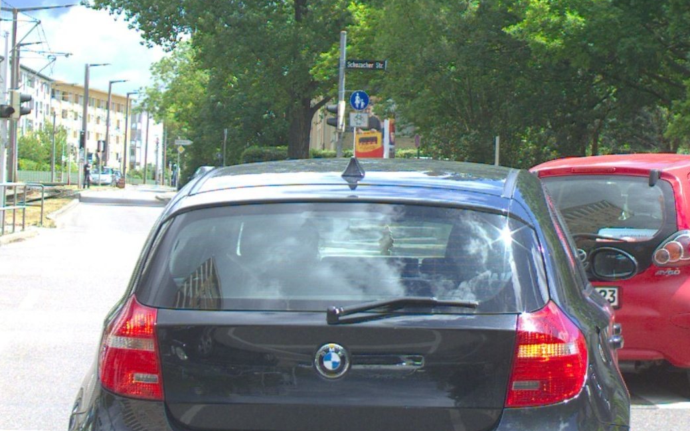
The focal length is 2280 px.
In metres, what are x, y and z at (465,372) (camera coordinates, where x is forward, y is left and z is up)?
(6.35, -0.34, -0.43)

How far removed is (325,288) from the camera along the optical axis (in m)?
7.87

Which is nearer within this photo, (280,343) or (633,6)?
(280,343)

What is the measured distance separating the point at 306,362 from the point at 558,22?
38.1 meters

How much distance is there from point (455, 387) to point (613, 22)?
124 ft

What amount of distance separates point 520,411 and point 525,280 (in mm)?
1551

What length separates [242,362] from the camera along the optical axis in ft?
20.7

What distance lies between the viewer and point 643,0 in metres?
44.9

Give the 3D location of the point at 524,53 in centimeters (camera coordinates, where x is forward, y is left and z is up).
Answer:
(5142, -405, 364)

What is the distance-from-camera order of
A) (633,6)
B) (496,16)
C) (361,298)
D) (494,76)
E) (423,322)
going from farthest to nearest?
(494,76), (496,16), (633,6), (361,298), (423,322)

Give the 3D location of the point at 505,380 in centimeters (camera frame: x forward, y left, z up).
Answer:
(630, -44, -45)

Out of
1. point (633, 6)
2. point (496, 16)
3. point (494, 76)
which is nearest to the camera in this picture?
point (633, 6)

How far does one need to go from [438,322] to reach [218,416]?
0.68 meters

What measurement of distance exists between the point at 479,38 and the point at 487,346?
45.5 m

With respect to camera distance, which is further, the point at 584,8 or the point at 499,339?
the point at 584,8

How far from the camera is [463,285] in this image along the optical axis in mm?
6914

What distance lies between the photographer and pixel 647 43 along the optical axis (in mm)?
42974

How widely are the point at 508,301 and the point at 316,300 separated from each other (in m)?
0.60

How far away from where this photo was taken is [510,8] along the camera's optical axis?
46926 millimetres

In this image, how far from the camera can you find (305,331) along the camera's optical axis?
646 centimetres

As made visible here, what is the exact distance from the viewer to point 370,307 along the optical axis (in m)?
6.44

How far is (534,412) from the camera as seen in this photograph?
649 centimetres

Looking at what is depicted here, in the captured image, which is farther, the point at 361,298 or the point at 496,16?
the point at 496,16
